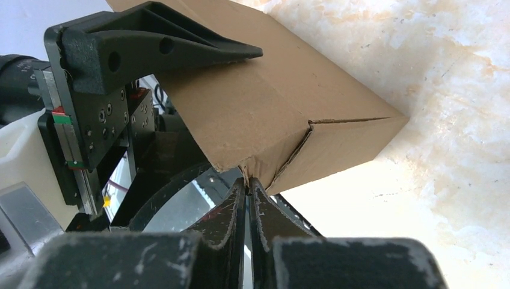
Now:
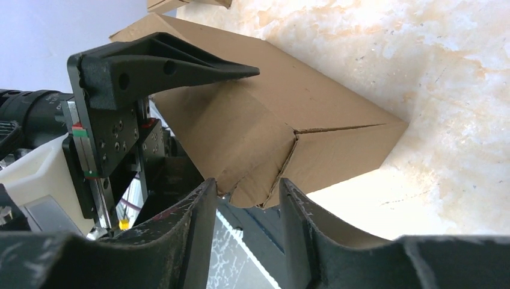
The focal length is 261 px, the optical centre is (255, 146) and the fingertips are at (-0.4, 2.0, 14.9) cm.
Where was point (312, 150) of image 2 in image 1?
[323, 141]
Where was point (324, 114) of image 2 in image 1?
[334, 104]
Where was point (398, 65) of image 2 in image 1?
[405, 56]
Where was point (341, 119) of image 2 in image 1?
[350, 110]
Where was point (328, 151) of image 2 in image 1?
[337, 143]
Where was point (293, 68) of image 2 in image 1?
[298, 51]
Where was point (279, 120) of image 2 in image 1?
[292, 107]
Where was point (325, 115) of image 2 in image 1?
[335, 105]
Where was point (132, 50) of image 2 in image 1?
[122, 23]
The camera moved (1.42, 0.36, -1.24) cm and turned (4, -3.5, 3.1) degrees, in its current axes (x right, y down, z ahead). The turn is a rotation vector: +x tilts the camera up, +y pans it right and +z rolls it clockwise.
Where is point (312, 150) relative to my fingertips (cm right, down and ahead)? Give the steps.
In image 1: (323, 141)
Lens distortion: small
With the camera's turn undone = (323, 141) rotated by (-4, 3.5, -3.1) degrees = (340, 155)
Disparity in x = 340 - 312 = 28 px
Pixels from centre = 340 - 255 = 85 px
Depth = (focal length · move right - pixels from centre · move ahead) / disparity = (261 · 1.42 - 85 · (-1.24)) / 28 = (370.62 - (-105.4)) / 28 = 476.02 / 28 = 17.0 cm
Right of the camera = (x - centre x) · depth / focal length = (312 - 255) · 17.0 / 261 = 3.7 cm
Down from the camera = (y - centre y) · depth / focal length = (150 - 146) · 17.0 / 261 = 0.3 cm
From the fingertips = (right, down, depth) - fingertips = (3.7, 0.3, 17.0) - (-0.4, 2.0, 14.9) = (4.1, -1.7, 2.1) cm
Between the fingers? no
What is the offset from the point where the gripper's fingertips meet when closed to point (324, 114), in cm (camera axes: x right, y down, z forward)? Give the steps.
In image 1: (334, 104)
Lens distortion: small
With the camera's turn undone = (334, 104) rotated by (-4, 3.5, -3.1) degrees = (349, 117)
Disparity in x = 349 - 324 = 25 px
Pixels from centre = 349 - 255 = 94 px
Depth = (focal length · move right - pixels from centre · move ahead) / disparity = (261 · 1.42 - 94 · (-1.24)) / 25 = (370.62 - (-116.56)) / 25 = 487.18 / 25 = 19.5 cm
Right of the camera = (x - centre x) · depth / focal length = (324 - 255) · 19.5 / 261 = 5.2 cm
Down from the camera = (y - centre y) · depth / focal length = (114 - 146) · 19.5 / 261 = -2.4 cm
From the fingertips = (right, down, depth) - fingertips = (5.2, -2.4, 19.5) - (-0.4, 2.0, 14.9) = (5.6, -4.4, 4.6) cm
Between the fingers? no
